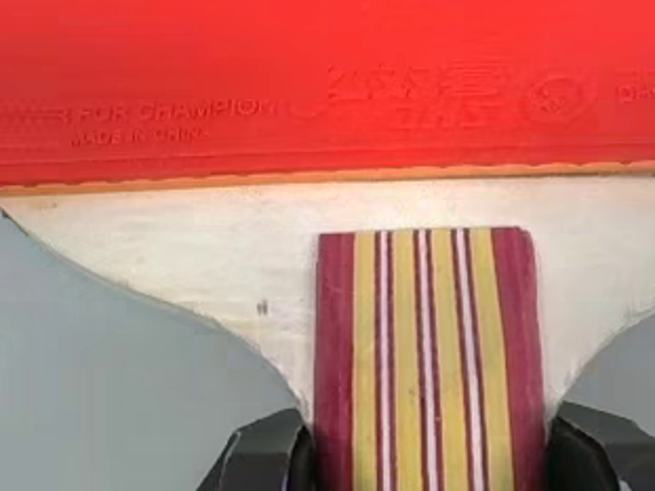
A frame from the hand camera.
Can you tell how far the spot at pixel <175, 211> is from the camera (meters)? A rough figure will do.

Maybe 0.11 m.

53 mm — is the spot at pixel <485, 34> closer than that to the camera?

no

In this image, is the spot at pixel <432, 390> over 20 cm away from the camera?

no

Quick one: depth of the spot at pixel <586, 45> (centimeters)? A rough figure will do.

I'd say 11 cm.

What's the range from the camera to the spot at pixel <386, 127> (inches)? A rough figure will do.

4 in, roughly.

